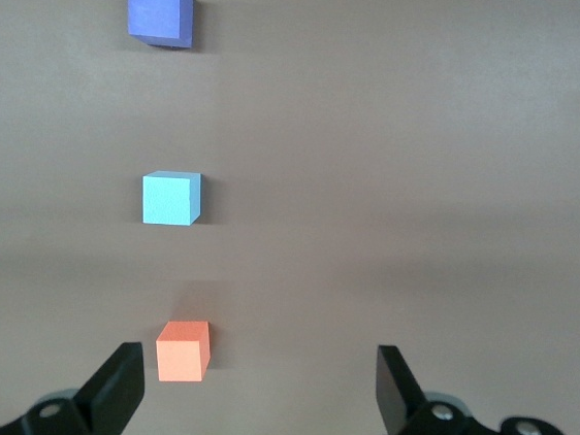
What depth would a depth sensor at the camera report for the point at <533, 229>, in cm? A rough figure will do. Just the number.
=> 57
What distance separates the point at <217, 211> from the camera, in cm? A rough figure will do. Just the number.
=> 57
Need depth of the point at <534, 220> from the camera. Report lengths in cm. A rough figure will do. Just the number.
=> 57
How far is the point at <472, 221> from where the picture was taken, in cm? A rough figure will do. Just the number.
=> 57
